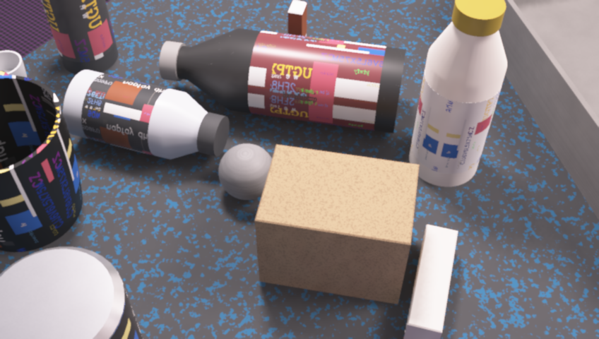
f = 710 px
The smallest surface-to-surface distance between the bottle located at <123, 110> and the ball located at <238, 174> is 8 mm.
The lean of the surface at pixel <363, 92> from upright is 36°.
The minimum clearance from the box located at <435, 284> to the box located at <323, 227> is 8 mm.
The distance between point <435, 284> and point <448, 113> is 112 mm.
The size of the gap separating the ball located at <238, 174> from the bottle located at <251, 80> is 38 mm.
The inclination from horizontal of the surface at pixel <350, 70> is 28°.
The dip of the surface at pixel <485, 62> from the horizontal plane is 67°.
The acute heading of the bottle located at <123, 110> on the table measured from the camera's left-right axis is 18°.
